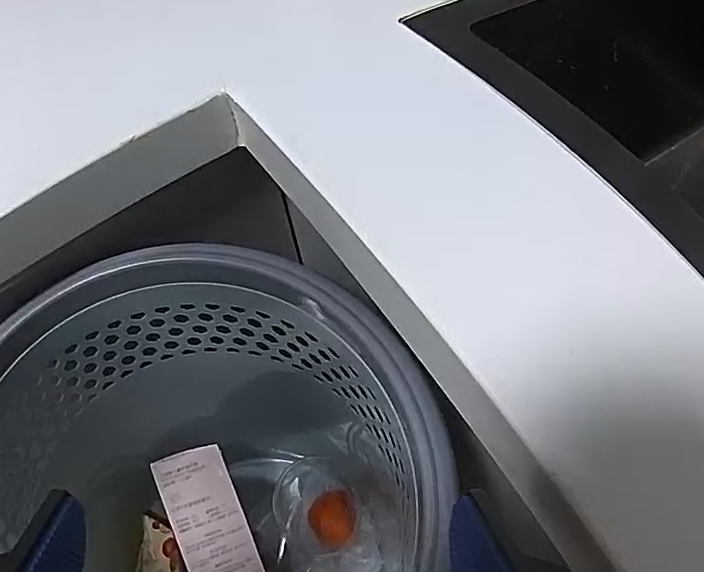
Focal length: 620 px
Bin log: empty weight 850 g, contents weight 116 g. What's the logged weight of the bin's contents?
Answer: The contents are logged at 116 g.
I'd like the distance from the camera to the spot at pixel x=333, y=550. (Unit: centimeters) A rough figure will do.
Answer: 44
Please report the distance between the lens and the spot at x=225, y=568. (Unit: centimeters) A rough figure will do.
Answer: 40
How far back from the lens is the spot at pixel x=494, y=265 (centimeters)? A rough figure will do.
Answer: 21
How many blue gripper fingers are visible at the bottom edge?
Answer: Two
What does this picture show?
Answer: A look down into a grey plastic bin with some trash in it, set in a gap beside a white countertop.
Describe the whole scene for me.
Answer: A round grey bin with a perforated band around its side sits in the angled gap of a white counter. Inside are a printed paper slip, some clear plastic and a small orange item. Two blue gripper fingers show at the bottom, and a dark recessed basin is at the top right.
